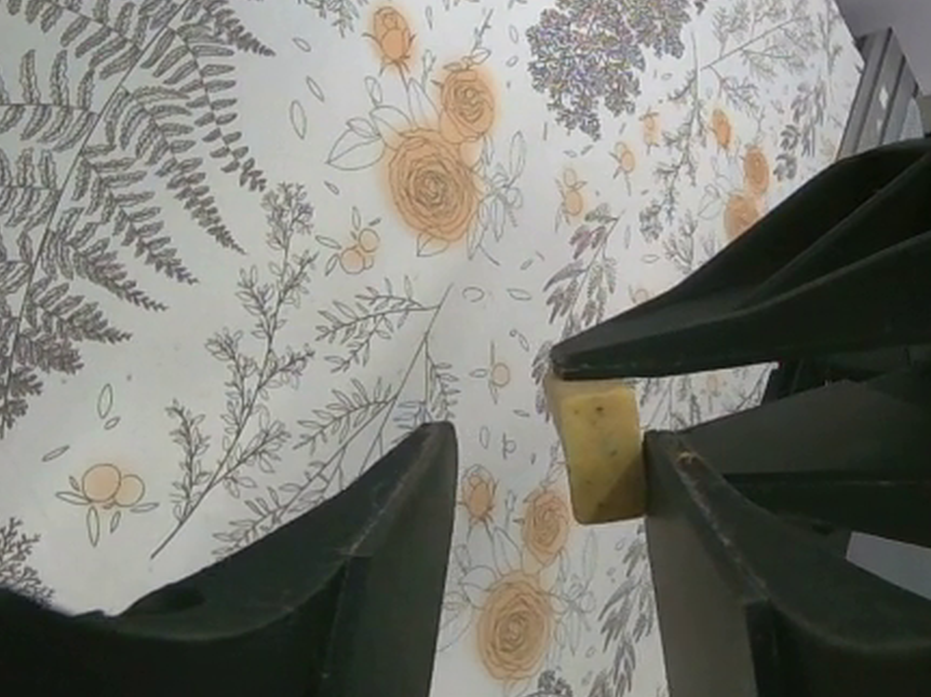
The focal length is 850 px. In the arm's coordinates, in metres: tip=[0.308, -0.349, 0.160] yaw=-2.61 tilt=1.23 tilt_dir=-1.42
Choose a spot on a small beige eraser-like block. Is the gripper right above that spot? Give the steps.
Small beige eraser-like block: at (592, 411)
Spot straight below the gripper: (545, 444)
Gap right in the picture ≈ -0.004 m
Gap up in the picture ≈ 0.005 m
Picture right, in the arm's axes = (cos(yaw), sin(yaw)) = (cos(-2.61), sin(-2.61)) = (-0.862, -0.507)
Picture up, in the arm's axes = (-sin(yaw), cos(yaw)) = (0.507, -0.862)
Move = gap right × picture right + gap up × picture up = -0.004 × (-0.862, -0.507) + 0.005 × (0.507, -0.862) = (0.006, -0.002) m
New position = tip + move = (0.308, -0.349) + (0.006, -0.002) = (0.314, -0.351) m
Length of the move = √(0.006² + (-0.002)²) = 0.006 m
Lined up (within 0.02 m)? 0.006 < 0.02, so yes
